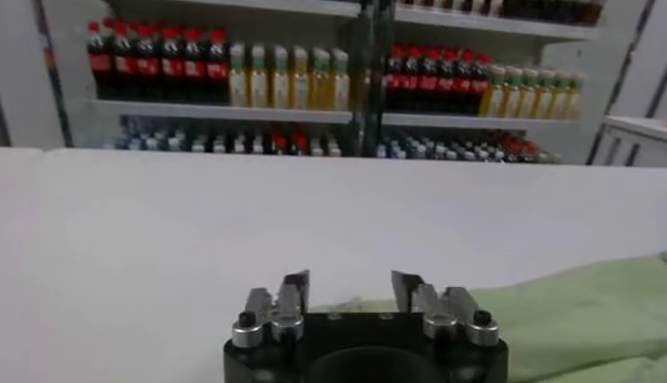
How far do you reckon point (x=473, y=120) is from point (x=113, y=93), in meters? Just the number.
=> 1.30
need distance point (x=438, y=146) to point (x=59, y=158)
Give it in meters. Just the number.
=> 1.26
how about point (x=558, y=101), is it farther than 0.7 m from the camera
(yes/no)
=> Yes
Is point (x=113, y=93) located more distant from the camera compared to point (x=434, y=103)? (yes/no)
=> No
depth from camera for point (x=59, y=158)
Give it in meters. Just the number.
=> 0.50
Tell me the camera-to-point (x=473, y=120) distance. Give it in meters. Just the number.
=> 1.39
